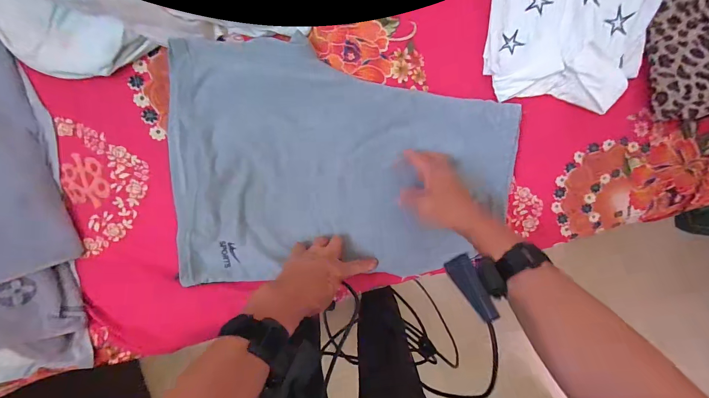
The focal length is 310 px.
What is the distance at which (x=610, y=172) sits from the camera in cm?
51.7

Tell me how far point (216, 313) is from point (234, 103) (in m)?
0.33

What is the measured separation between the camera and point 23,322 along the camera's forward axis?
0.42m

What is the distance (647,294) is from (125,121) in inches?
77.03

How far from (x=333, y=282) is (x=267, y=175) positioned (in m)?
0.18

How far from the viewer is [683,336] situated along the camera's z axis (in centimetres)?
132.7

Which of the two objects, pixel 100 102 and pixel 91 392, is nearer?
pixel 100 102

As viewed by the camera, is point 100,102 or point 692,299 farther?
point 692,299

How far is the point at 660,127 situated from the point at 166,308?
831 mm

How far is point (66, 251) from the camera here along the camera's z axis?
0.44 metres

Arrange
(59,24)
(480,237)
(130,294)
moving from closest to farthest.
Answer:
(480,237) < (59,24) < (130,294)

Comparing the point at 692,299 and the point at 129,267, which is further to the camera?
the point at 692,299

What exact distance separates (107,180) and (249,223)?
0.20 m

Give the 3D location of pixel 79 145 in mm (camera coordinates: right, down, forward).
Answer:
(-383, -75, 438)

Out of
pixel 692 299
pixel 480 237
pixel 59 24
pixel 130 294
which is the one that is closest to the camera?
pixel 480 237

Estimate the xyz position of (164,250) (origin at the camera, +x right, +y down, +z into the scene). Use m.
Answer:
(-0.283, 0.077, 0.467)

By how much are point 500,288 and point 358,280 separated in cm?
23.9

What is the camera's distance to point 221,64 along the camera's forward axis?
41.8 cm

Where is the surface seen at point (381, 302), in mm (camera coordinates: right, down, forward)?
(52, 199, 600)

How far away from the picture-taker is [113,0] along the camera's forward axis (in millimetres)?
367

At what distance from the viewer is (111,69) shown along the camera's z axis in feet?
1.36

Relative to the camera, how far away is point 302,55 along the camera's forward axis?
17.09 inches

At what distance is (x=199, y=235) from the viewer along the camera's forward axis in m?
0.45
